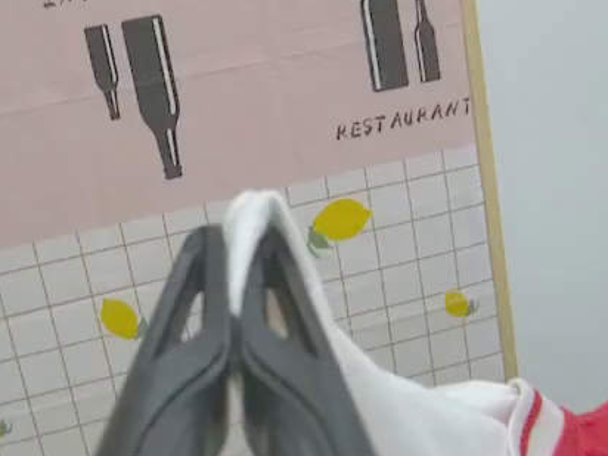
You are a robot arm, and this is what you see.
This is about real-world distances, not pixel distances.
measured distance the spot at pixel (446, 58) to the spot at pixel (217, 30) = 276 millimeters.
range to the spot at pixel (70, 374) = 797 millimeters.
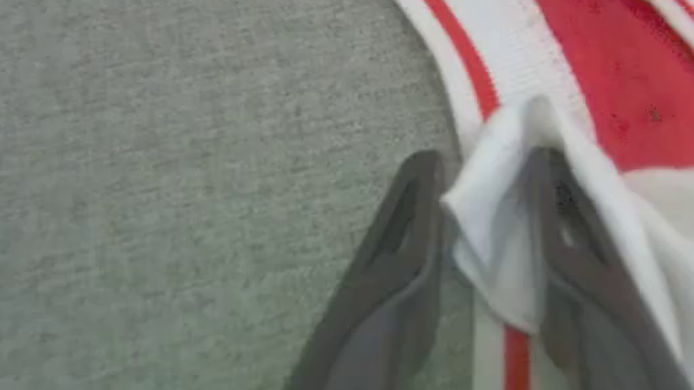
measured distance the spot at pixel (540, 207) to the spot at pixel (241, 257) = 45 millimeters.
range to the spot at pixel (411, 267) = 81 millimeters.
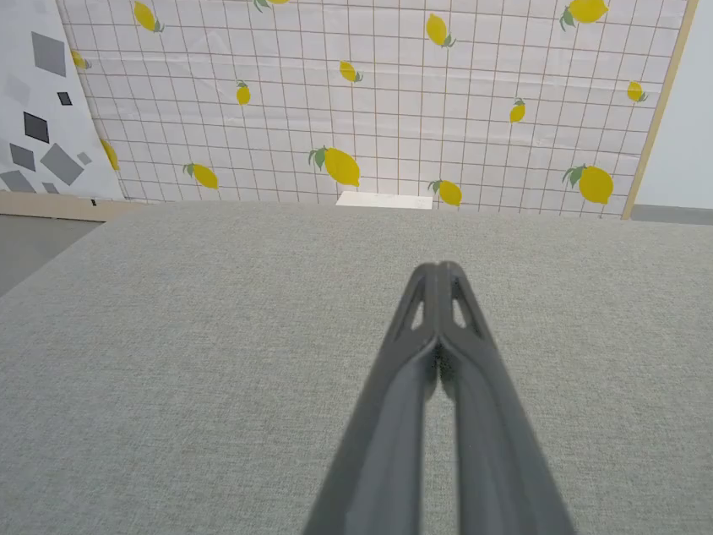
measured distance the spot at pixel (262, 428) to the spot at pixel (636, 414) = 212 millimeters.
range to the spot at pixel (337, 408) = 243 millimeters.
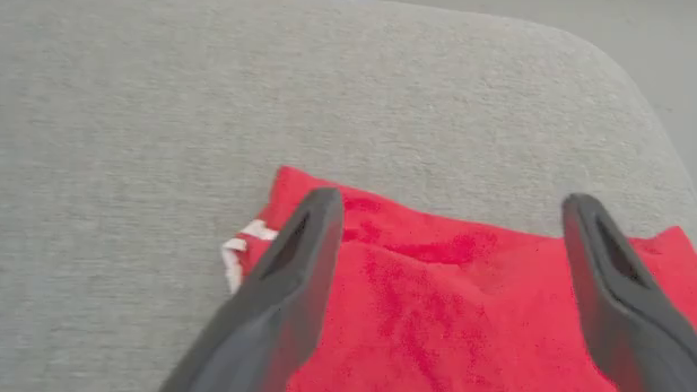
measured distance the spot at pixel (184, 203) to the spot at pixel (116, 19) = 125 millimeters.
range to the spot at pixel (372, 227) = 238 millimeters.
